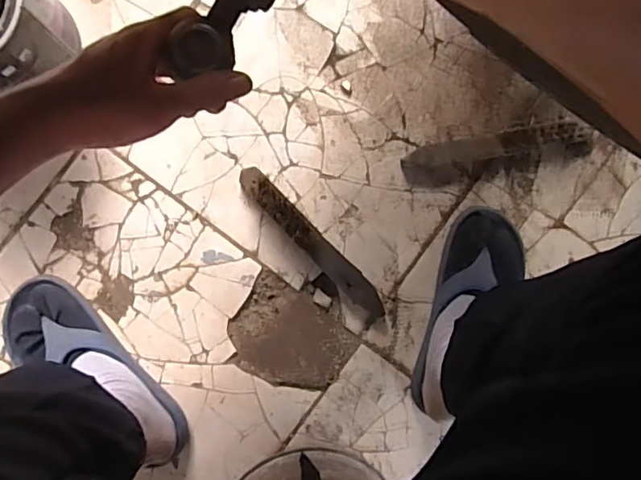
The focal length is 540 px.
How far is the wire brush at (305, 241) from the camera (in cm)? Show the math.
Edge pixels: (242, 171), (383, 314)
Actual size across the line of sight: about 24.4 cm
Apparent size = sqrt((383 - 242)^2 + (314 - 171)^2) = 201 px
Distance = focal length * actual size / apparent size = 540 * 24.4 / 201 = 65.6 cm
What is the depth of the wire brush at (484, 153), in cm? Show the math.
Edge pixels: (402, 171), (592, 134)
Actual size across the line of sight: about 24.6 cm
Apparent size = sqrt((592 - 402)^2 + (171 - 134)^2) = 194 px
Distance = focal length * actual size / apparent size = 540 * 24.6 / 194 = 68.5 cm
